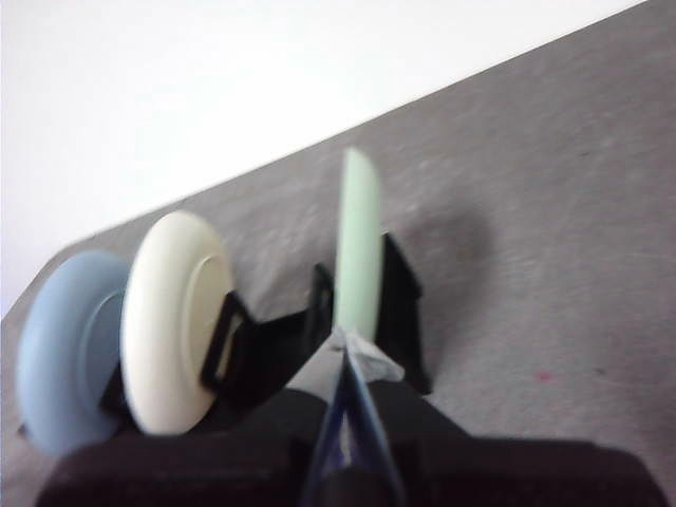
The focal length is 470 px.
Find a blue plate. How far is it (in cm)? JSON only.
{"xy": [69, 348], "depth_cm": 39.9}
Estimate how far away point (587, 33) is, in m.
0.639
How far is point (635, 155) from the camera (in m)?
0.448
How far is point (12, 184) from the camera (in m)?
0.923
